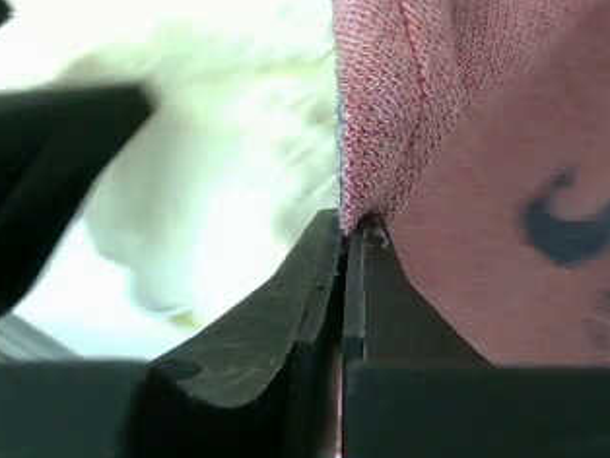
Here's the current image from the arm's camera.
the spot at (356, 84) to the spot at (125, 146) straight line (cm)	15.5
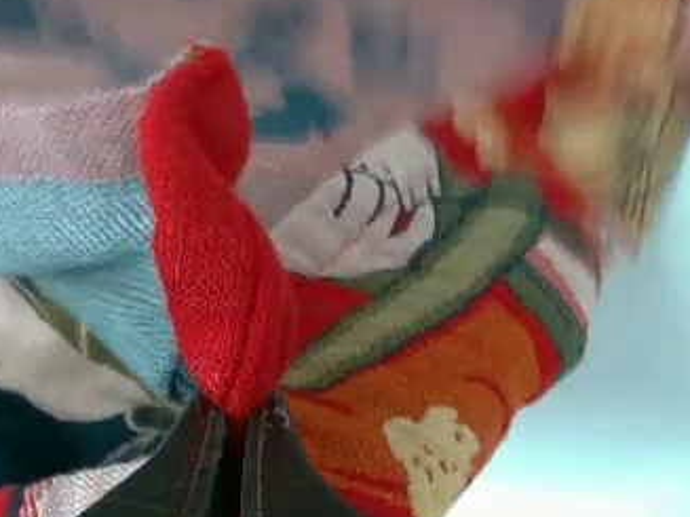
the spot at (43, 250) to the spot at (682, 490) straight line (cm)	29.3
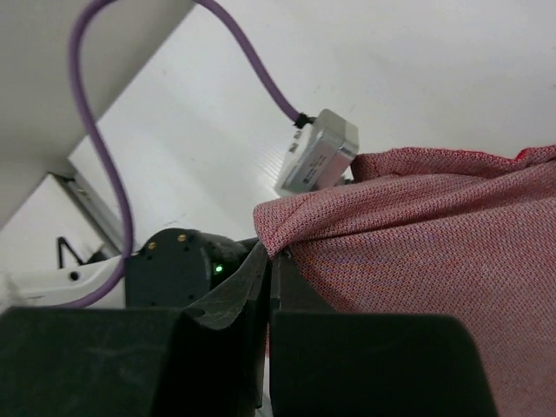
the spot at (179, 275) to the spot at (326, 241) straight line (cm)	9.0
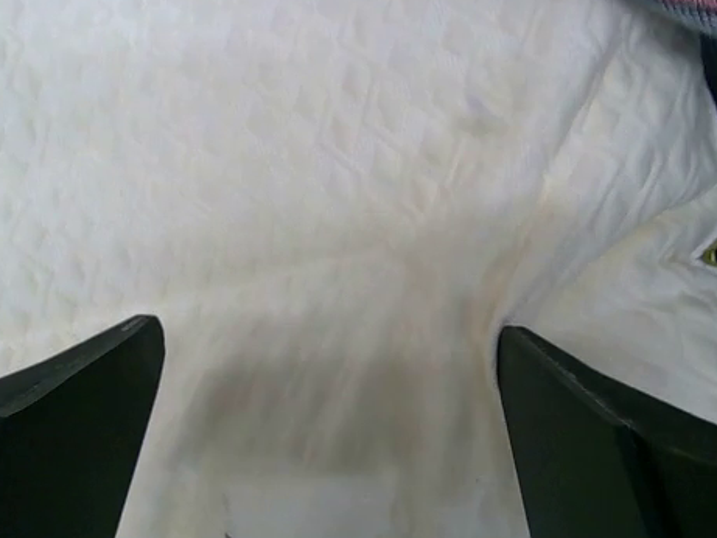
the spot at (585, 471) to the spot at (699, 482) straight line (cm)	3.1
